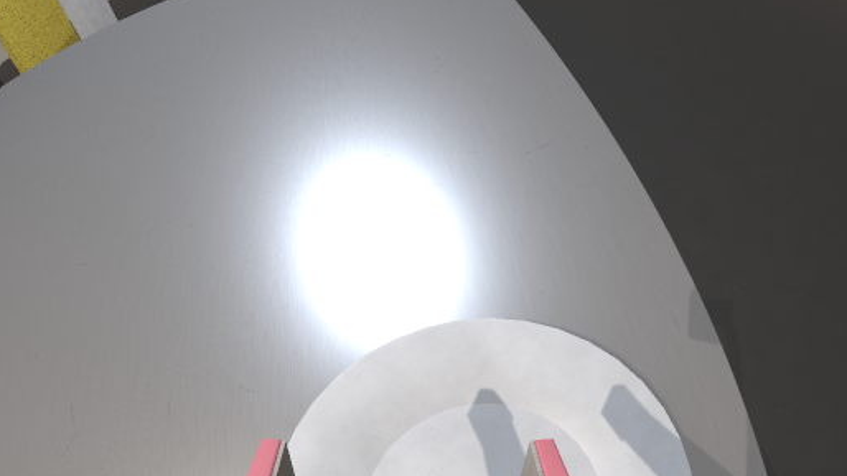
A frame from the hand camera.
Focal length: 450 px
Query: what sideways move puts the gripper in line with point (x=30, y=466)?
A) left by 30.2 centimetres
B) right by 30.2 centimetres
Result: A)
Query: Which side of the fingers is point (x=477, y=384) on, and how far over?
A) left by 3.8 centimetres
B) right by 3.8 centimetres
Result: B)
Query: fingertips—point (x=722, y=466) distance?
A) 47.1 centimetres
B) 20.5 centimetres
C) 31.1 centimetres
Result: B)
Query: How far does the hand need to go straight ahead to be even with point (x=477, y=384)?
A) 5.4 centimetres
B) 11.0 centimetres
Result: B)
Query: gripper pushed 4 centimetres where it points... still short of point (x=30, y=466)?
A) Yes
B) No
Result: A)
